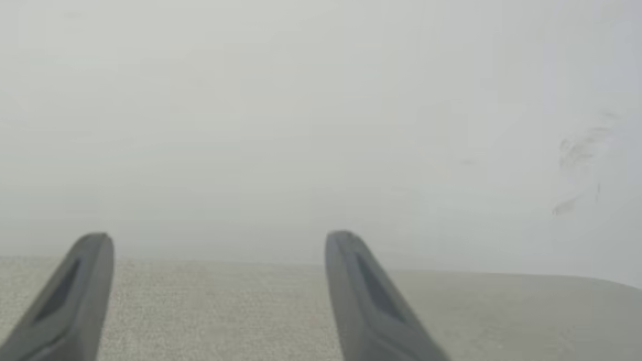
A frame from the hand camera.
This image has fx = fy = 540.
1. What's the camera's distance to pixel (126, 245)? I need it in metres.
0.624 metres
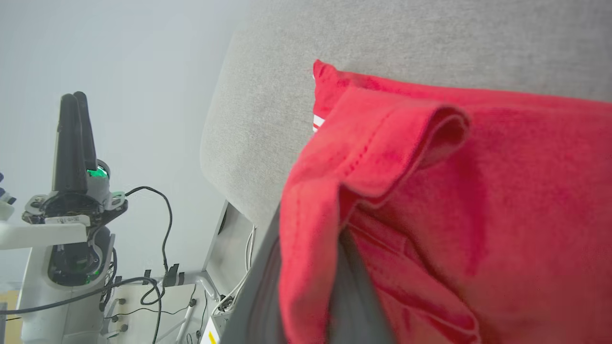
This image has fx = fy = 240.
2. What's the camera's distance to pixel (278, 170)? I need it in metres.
0.296 metres
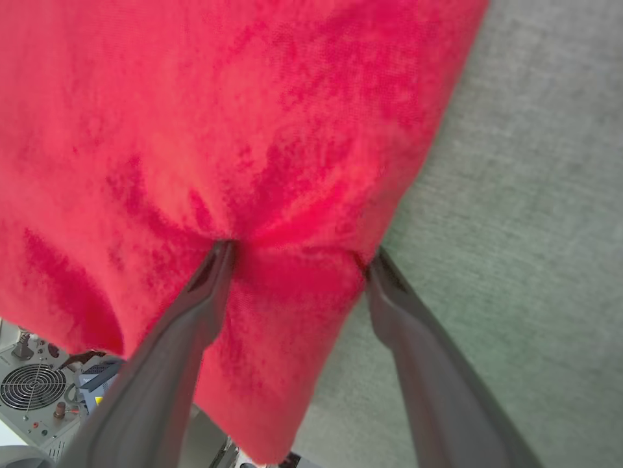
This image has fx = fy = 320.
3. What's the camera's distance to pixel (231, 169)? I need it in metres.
0.098 metres
